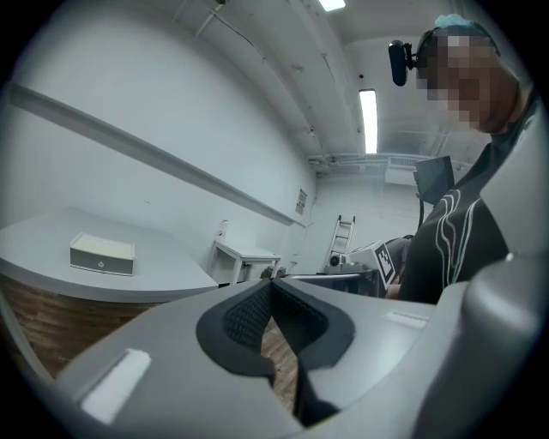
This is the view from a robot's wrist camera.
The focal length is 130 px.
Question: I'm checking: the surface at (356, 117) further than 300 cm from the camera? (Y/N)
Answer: N.

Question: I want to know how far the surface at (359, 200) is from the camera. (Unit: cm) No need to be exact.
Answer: 279 cm.

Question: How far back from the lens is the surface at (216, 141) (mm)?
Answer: 1226 mm.

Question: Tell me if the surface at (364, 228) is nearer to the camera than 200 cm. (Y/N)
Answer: N.

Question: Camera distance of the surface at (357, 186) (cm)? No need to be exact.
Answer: 290 cm.

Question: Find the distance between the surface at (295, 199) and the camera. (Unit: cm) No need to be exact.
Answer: 263 cm.

